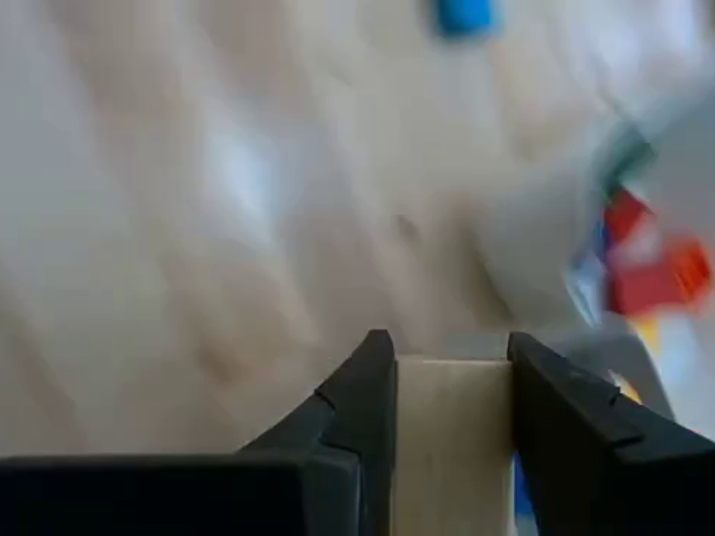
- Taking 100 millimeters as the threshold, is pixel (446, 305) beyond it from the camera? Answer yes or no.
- Yes
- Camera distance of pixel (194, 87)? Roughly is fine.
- 19 centimeters
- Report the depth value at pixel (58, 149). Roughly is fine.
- 17 centimeters
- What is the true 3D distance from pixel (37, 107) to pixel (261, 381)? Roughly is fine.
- 12 centimeters
